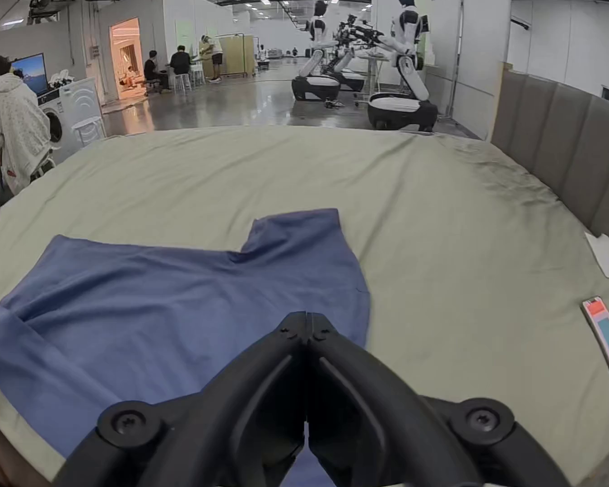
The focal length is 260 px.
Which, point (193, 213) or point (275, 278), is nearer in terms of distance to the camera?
point (275, 278)

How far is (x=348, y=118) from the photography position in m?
2.713

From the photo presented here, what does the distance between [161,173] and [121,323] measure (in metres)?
0.487

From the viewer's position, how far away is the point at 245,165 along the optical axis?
2.171 feet

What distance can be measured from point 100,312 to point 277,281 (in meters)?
0.272

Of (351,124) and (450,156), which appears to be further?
(351,124)

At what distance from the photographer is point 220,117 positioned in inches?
118.74

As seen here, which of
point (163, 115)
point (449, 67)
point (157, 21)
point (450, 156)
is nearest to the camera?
point (450, 156)

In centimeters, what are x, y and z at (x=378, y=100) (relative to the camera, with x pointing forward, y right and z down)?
(216.8, 73.2, -136.8)

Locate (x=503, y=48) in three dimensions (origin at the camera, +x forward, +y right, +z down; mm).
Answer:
(1407, 1878, -1713)

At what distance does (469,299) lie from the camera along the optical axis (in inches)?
13.03

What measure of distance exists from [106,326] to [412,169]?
755mm

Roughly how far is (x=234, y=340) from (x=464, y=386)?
0.277m

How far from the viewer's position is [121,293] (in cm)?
32.6

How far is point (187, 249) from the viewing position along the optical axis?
0.400m

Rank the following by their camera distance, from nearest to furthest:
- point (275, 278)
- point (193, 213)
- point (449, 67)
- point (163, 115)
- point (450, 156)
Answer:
point (275, 278), point (193, 213), point (450, 156), point (449, 67), point (163, 115)

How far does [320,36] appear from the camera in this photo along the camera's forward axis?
2.815 m

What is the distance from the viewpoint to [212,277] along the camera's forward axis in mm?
364

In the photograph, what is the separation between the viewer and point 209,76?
600.2 cm

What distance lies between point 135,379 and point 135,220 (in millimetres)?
349

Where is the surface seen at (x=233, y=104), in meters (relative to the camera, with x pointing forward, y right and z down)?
(3.596, -1.151, -2.196)

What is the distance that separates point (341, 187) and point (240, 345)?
0.408 metres

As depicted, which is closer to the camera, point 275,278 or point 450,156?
point 275,278
